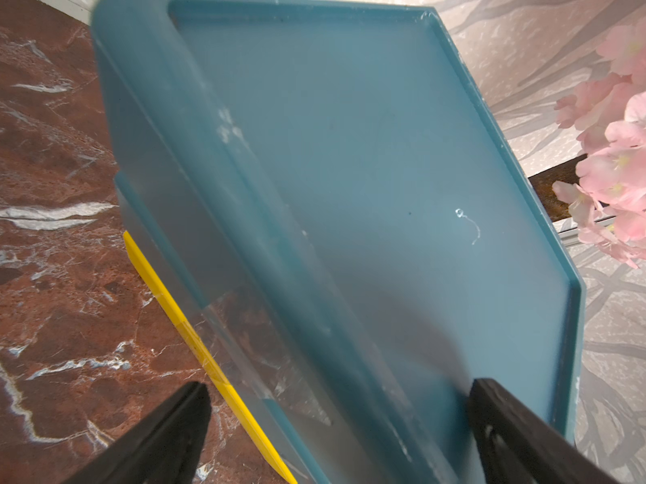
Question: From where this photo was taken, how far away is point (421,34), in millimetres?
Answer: Its depth is about 156 mm.

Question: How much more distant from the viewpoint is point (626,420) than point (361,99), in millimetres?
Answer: I'd say 427 mm.

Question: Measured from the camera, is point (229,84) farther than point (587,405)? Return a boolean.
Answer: false

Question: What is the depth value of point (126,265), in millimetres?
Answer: I'd say 243 mm.

